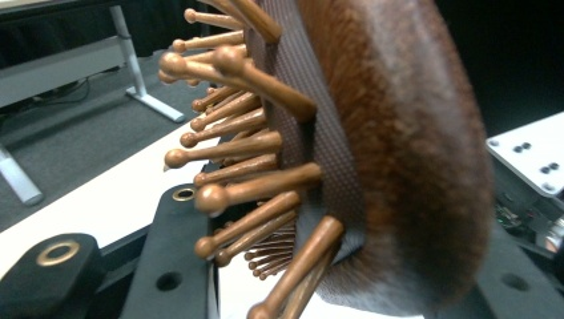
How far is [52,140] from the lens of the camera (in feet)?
4.795

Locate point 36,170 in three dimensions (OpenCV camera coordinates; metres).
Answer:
(-1.117, 0.050, 1.303)

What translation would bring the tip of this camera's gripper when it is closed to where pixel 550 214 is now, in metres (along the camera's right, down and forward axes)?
(0.197, 0.040, 0.110)

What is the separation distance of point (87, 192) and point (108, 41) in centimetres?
133.5

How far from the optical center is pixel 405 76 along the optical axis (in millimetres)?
45

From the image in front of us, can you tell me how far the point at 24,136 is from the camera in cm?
147.2

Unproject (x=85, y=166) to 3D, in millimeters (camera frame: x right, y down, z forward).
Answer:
(-916, 33, 1338)

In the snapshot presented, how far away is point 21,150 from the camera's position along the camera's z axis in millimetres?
1392

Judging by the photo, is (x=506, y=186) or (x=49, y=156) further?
(x=49, y=156)

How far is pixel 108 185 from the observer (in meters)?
0.459

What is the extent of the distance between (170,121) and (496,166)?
162.4 cm

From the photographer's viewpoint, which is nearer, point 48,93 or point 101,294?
point 101,294

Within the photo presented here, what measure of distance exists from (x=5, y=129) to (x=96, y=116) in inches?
16.61

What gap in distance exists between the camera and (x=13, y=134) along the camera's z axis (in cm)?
147.4

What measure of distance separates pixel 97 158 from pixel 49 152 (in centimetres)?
24.9

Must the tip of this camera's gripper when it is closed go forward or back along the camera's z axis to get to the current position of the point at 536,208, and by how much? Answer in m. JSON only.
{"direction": "forward", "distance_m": 0.110}

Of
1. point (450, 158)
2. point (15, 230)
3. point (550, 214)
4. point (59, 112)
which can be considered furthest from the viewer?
point (59, 112)

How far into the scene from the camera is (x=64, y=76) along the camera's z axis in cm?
139.3

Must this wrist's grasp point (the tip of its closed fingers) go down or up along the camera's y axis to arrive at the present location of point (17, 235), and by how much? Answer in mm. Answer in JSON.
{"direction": "down", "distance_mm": 101}

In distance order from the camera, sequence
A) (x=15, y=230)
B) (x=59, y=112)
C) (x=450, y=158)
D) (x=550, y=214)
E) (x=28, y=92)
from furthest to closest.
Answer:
(x=59, y=112) > (x=28, y=92) > (x=15, y=230) > (x=550, y=214) > (x=450, y=158)

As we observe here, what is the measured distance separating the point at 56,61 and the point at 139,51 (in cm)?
76.7

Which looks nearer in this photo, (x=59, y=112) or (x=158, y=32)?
(x=59, y=112)

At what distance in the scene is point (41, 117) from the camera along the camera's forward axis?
5.232 ft

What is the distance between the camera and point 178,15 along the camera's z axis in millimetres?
2060

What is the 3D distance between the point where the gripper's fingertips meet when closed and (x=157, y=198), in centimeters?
37.4

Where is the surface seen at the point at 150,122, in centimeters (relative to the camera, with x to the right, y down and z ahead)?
(-73.3, -20.6, 161.1)

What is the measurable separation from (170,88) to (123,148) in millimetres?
603
